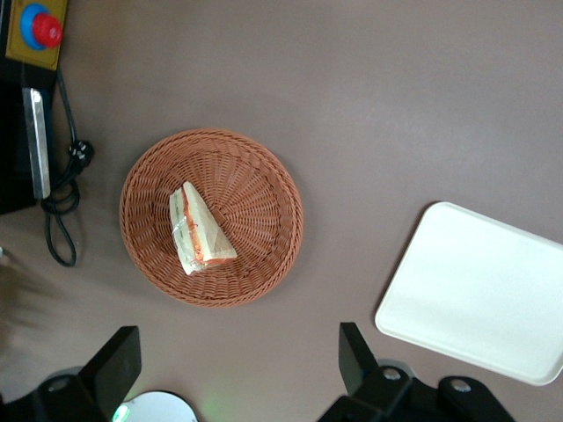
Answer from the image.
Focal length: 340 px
Q: I'm curious how wide the sandwich is. I need it in cm. Reply in plain English.
A: The sandwich: about 7.5cm.
